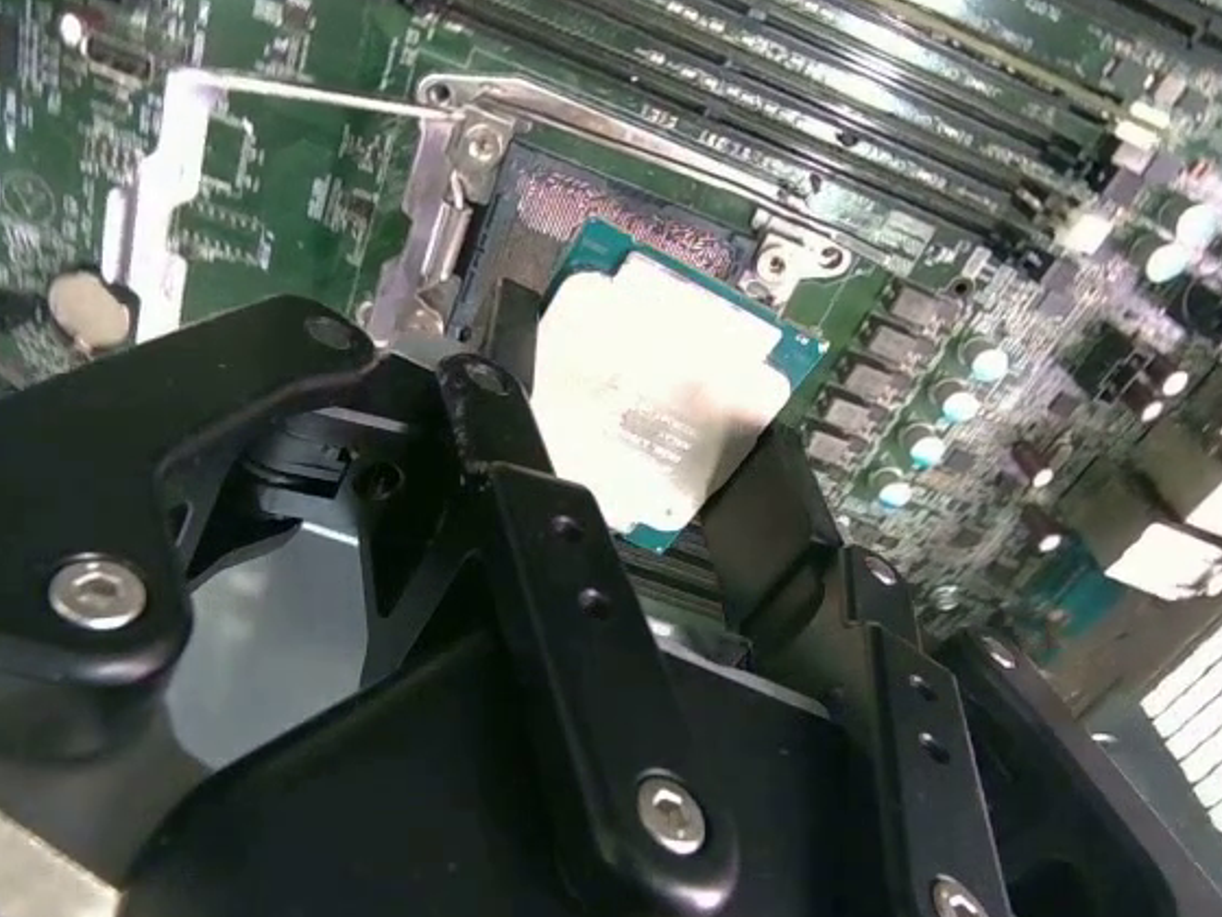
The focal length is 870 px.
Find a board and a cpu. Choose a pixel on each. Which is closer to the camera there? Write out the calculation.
Board: pixel (278, 225), depth ≈ 20.3 cm
Cpu: pixel (644, 405), depth ≈ 14.5 cm
Depths: 14.5 < 20.3
Answer: cpu
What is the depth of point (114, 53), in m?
0.17
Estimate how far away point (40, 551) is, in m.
0.06
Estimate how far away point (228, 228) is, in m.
0.20
